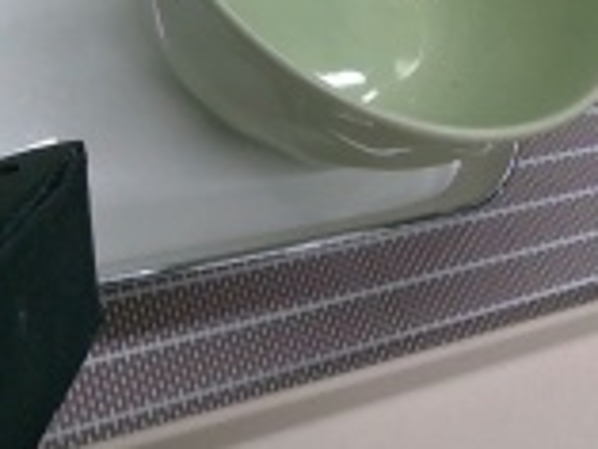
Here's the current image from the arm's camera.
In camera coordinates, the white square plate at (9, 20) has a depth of 19.6 centimetres.
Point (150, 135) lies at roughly 19.9 centimetres from the camera.
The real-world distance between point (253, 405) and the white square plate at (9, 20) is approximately 10.6 centimetres.
